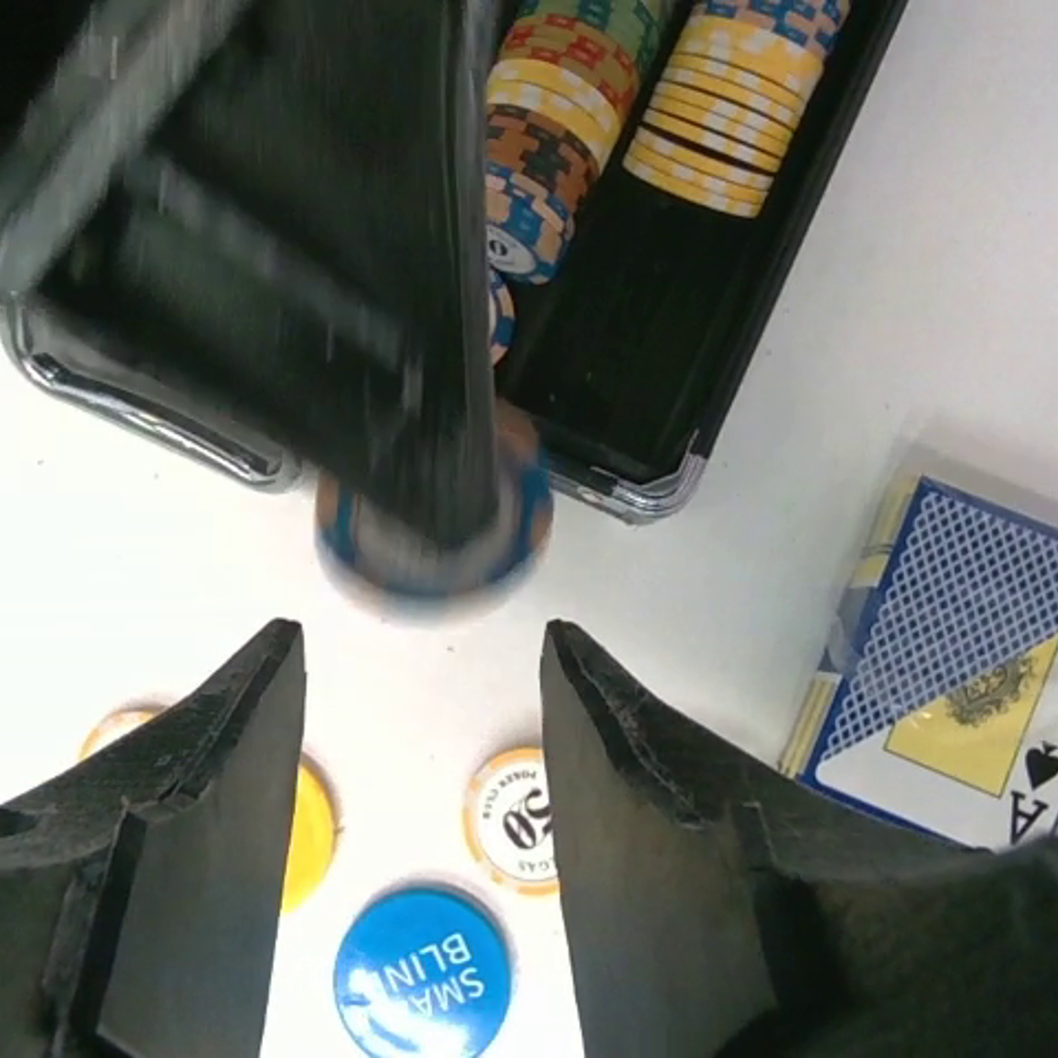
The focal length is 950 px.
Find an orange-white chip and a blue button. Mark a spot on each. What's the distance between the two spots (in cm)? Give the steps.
Orange-white chip: at (519, 818), depth ≈ 26.6 cm
Blue button: at (422, 970), depth ≈ 26.7 cm
Offset in the image plane ≈ 5.1 cm
Depth offset = 26.7 − 26.6 = 0.1 cm
Total distance = √(offset in the image plane² + depth offset²) = √(5.1² + 0.1²) = 5.1 cm
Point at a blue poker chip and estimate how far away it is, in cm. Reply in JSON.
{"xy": [426, 567], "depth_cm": 15.0}
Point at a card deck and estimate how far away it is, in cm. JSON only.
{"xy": [979, 664], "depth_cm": 24.7}
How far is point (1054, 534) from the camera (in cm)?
24.9
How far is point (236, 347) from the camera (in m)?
0.127
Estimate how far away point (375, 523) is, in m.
0.145
